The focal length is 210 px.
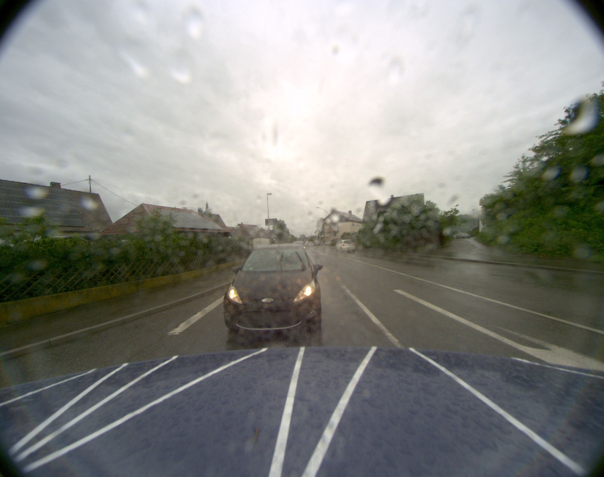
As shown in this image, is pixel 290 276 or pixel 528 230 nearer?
pixel 290 276

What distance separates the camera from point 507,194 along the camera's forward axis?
21.1 meters

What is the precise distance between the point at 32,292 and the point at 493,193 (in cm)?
3360

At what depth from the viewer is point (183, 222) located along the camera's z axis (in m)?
17.6

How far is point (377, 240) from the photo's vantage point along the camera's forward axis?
26.1 meters

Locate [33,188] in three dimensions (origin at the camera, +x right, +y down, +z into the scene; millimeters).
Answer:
(-26612, -5153, 20905)

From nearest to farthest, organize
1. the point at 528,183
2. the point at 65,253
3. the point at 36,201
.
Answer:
the point at 65,253, the point at 528,183, the point at 36,201

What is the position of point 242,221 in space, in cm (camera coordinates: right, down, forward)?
(-2166, -678, 7593)

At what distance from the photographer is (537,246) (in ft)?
38.7

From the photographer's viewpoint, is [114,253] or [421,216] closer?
[114,253]

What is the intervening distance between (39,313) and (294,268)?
5.79 meters

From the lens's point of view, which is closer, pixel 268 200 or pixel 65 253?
pixel 65 253

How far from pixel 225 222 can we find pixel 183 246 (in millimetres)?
48492

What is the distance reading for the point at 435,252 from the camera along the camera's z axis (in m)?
18.3

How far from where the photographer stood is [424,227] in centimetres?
1995

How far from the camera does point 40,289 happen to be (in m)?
4.93

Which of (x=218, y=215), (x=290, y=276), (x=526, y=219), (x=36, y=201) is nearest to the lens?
(x=290, y=276)

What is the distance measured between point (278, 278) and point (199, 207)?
173 feet

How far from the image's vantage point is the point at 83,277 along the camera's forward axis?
5.71 meters

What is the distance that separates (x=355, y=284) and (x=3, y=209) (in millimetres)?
29615

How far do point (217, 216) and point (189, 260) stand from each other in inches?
1906

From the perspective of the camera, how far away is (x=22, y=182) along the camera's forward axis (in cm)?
2059

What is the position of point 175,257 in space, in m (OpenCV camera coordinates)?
(-4.89, 0.62, 8.12)
